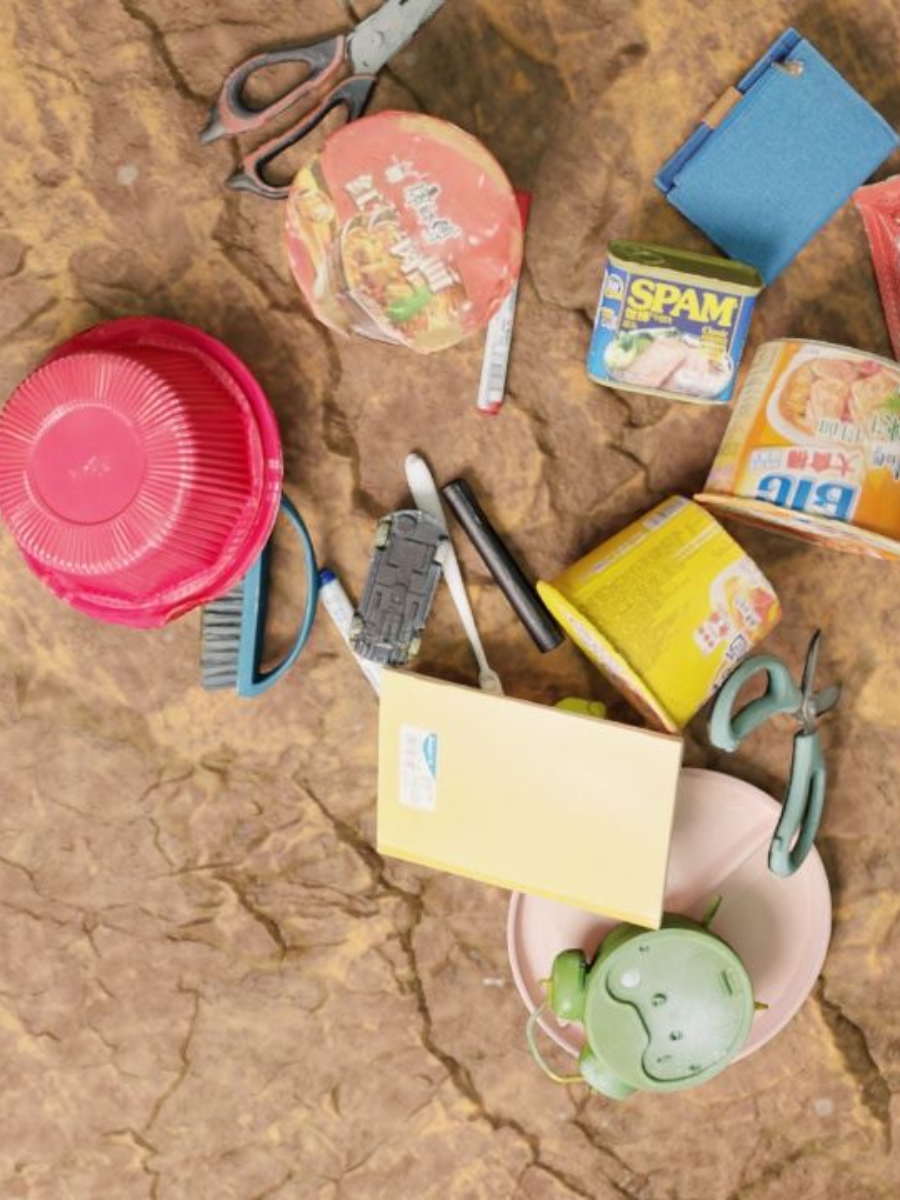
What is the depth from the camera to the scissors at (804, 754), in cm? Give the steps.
Edges: (742, 662), (811, 851)
Actual span across the view ≈ 13.4 cm
Span in the image = √((811 − 742)² + (851 − 662)²) = 201 px
Focal length ≈ 1530 px
Depth = focal length × actual span ÷ span in the image = 1530 × 13.4 ÷ 201 = 102.0 cm
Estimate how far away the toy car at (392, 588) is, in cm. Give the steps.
Edges: (419, 510), (380, 664)
Actual span across the view ≈ 10.5 cm
Span in the image = √((419 − 380)² + (664 − 510)²) = 159 px
Depth = focal length × actual span ÷ span in the image = 1530 × 10.5 ÷ 159 = 101.0 cm
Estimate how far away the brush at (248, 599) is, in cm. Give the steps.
Edges: (311, 541), (204, 689)
Actual span across the view ≈ 11.8 cm
Span in the image = √((311 − 204)² + (689 − 541)²) = 183 px
Depth = focal length × actual span ÷ span in the image = 1530 × 11.8 ÷ 183 = 98.7 cm
